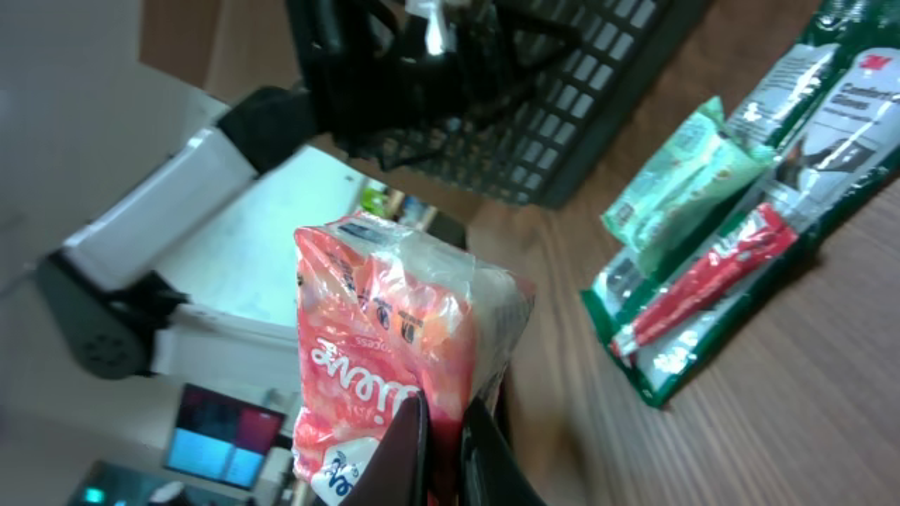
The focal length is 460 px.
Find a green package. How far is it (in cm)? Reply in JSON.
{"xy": [701, 167], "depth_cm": 31.4}
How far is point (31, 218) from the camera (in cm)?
276.4
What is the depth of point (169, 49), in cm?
86.3
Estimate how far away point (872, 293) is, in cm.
22.2
